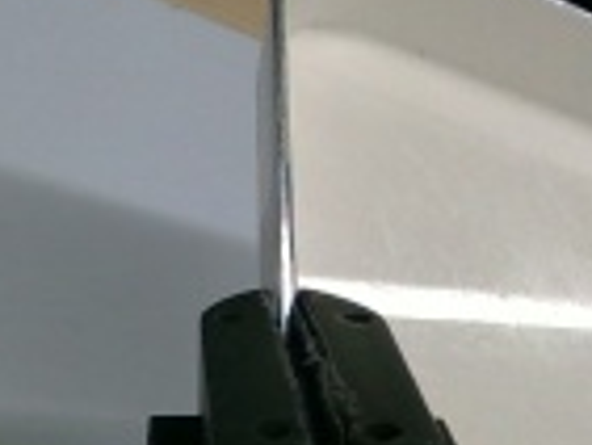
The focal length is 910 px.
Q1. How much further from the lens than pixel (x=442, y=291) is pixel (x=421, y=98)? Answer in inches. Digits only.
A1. 1.1

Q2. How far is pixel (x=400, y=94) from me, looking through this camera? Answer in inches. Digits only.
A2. 7.6

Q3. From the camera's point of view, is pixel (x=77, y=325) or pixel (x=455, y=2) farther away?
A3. pixel (x=77, y=325)

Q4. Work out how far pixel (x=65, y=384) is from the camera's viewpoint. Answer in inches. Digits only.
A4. 9.5

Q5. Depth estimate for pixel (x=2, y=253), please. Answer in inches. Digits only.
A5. 10.2

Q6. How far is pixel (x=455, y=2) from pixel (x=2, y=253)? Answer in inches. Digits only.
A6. 5.7

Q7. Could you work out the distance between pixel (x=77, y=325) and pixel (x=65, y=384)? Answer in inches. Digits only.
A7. 0.9

